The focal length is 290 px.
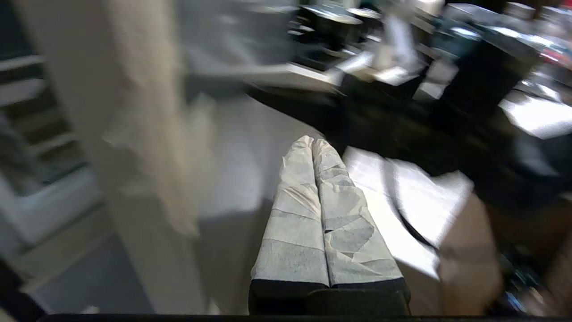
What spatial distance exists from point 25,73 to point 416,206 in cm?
159.0

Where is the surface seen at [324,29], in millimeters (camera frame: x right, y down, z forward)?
(117, -390, 856)

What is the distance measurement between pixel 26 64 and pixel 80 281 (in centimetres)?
27.9

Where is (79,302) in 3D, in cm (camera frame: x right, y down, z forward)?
(-27.7, 18.9, 39.9)

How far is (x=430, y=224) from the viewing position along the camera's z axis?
1.448 metres

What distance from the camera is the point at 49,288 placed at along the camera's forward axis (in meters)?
0.365

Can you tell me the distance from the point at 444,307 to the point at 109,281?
1.170 m

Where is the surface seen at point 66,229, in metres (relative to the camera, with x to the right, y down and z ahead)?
(-0.312, 0.095, 0.422)

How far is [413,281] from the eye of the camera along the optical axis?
3.972 feet

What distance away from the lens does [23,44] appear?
13.24 inches

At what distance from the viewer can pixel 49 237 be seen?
1.309 ft

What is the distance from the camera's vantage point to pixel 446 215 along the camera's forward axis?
1482mm

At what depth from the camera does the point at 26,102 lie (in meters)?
0.354

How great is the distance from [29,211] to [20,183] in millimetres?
38

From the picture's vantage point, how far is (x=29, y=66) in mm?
345

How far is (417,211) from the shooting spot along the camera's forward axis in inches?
59.58

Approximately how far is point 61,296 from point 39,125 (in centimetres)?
22.0
